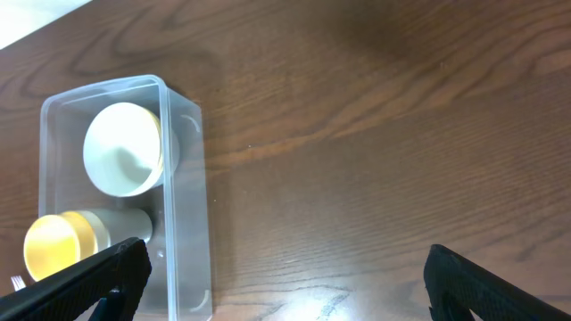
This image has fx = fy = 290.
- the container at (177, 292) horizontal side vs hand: left
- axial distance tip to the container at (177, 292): 140 millimeters
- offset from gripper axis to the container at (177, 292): left: 110 millimeters, down: 177 millimeters
